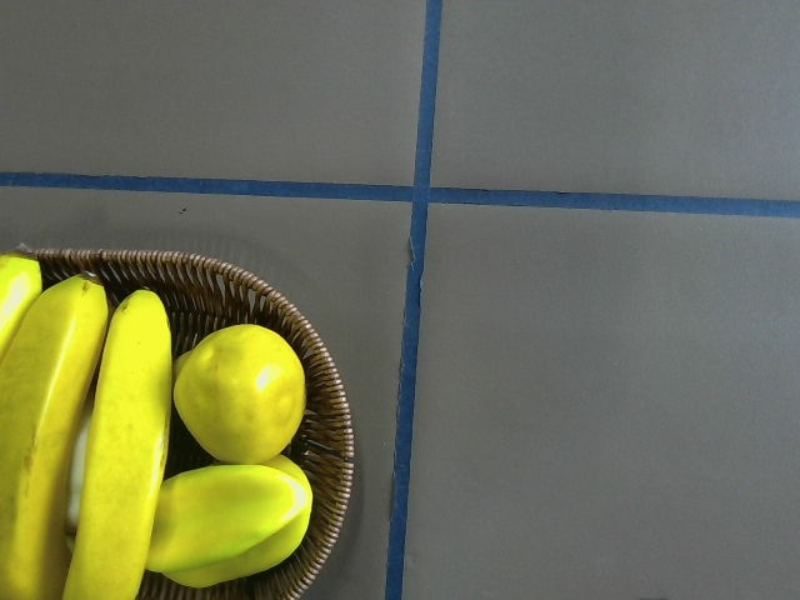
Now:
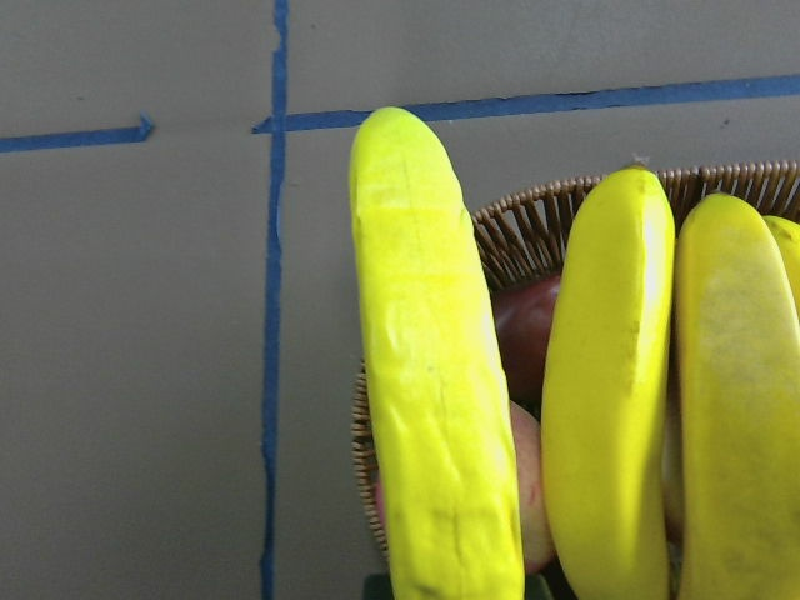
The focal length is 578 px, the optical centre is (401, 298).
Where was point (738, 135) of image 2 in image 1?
[190, 221]
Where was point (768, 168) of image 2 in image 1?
[148, 255]
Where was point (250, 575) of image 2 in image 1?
out of view
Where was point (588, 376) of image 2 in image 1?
out of view
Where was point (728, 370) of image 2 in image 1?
[3, 402]
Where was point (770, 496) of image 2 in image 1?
out of view
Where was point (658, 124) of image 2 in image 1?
[139, 206]
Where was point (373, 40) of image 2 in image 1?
out of view
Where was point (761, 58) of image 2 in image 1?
[212, 164]
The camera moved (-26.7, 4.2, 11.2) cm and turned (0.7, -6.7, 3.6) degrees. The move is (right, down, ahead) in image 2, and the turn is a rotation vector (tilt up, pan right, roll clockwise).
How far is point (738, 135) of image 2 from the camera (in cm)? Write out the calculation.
In image 1: (190, 221)
Lens distortion: small
Corrected for the turn = (190, 221) rotated by (-0.7, 6.7, -3.6) degrees = (260, 242)
Parallax in x = 260 - 738 = -478 px
Pixels from centre = 260 - 401 = -141 px
Depth = (focal length * move right - pixels from centre * move ahead) / parallax = (578 * (-26.7) - (-141) * 11.2) / (-478) = (-15432.6 - (-1579.2)) / (-478) = -13853.4 / (-478) = 29.0 cm
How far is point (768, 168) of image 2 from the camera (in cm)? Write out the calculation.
In image 1: (148, 255)
Lens distortion: small
Corrected for the turn = (148, 255) rotated by (-0.7, 6.7, -3.6) degrees = (223, 277)
Parallax in x = 223 - 768 = -545 px
Pixels from centre = 223 - 401 = -178 px
Depth = (focal length * move right - pixels from centre * move ahead) / parallax = (578 * (-26.7) - (-178) * 11.2) / (-545) = (-15432.6 - (-1993.6)) / (-545) = -13439 / (-545) = 24.7 cm
